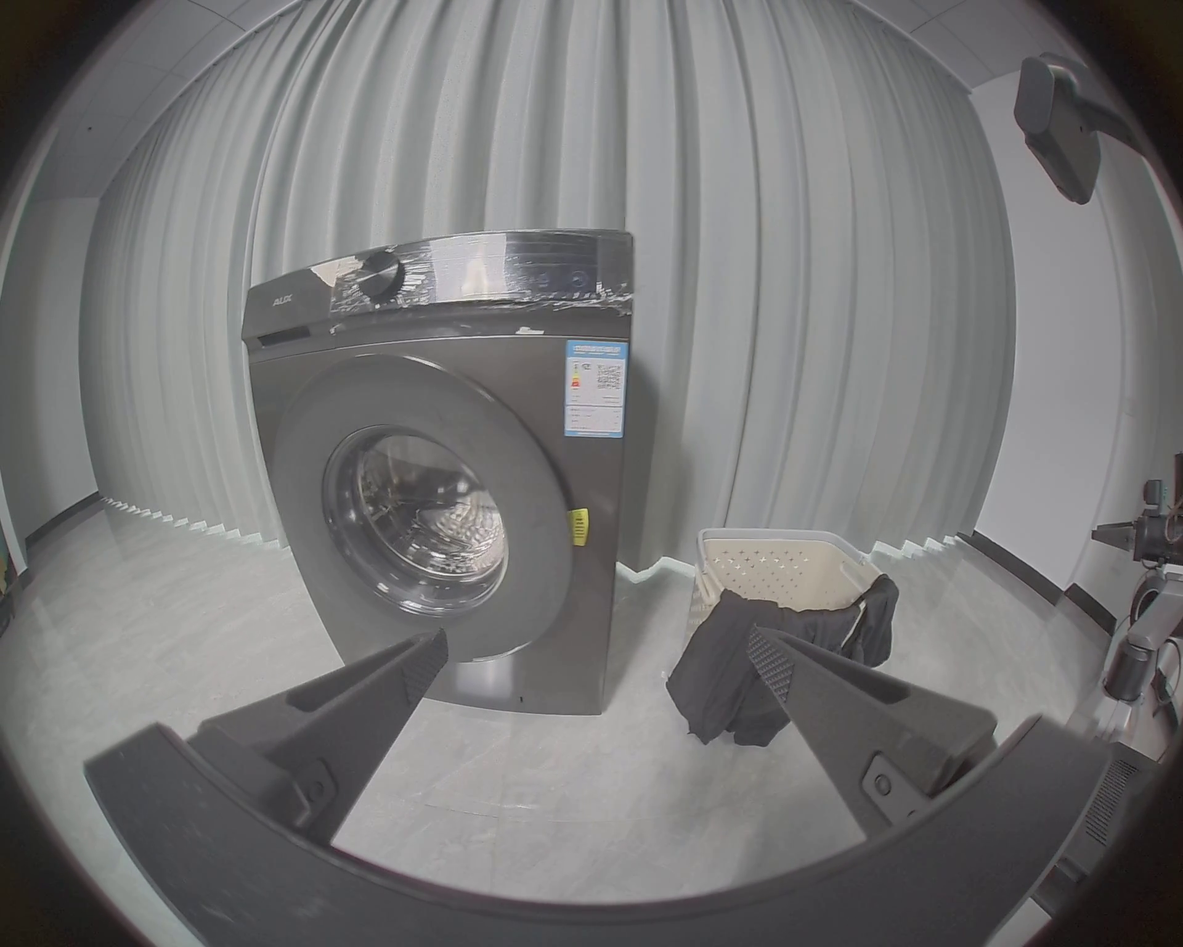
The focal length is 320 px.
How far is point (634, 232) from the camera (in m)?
0.779
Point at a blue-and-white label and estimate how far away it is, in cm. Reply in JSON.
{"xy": [597, 366], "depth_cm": 35.1}
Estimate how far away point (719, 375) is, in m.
0.898
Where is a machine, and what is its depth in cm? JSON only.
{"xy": [441, 386], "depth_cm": 32.1}
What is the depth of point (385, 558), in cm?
50.3
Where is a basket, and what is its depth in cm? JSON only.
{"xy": [803, 570], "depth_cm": 70.1}
